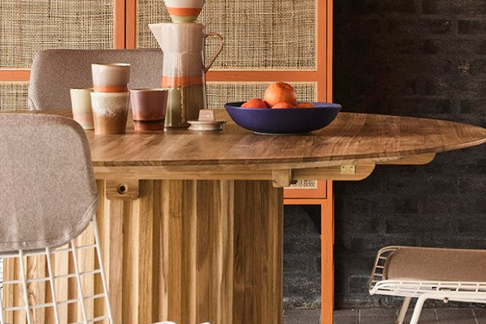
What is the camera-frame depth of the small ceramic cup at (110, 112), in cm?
267.8
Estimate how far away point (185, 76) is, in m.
2.844
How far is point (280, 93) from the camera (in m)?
2.715
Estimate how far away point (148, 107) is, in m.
2.783
